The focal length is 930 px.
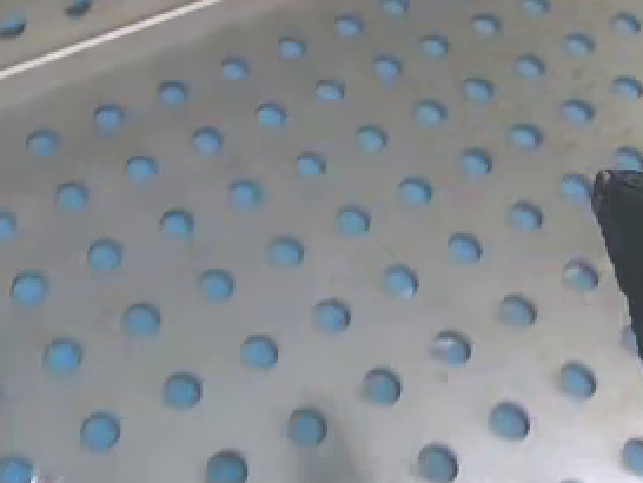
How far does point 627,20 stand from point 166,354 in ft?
0.441

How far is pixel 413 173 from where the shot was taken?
0.602 ft

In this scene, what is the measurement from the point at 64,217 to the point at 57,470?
0.151 feet

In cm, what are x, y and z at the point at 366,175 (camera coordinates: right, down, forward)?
(0.9, -1.3, 18.1)

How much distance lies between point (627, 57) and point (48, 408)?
0.470ft

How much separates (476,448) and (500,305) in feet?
0.089

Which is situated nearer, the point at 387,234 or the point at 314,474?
the point at 314,474

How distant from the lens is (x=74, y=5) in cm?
18.1

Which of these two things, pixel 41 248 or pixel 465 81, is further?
pixel 465 81

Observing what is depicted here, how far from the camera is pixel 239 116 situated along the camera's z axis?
0.185m

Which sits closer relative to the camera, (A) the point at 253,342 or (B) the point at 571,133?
(A) the point at 253,342

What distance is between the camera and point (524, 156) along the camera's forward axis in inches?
7.48

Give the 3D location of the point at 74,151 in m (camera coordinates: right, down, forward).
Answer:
(-0.047, -0.017, 0.174)

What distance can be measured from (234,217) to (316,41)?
50 mm

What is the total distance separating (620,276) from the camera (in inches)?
4.11

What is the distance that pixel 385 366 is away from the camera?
0.159 meters

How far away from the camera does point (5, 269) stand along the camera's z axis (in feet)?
0.519

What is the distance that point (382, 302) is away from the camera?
0.546 ft

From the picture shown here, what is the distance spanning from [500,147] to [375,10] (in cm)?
4.3

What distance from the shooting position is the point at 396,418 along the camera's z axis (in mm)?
155

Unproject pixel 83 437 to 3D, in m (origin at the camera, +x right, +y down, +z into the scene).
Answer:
(-0.036, 0.030, 0.144)
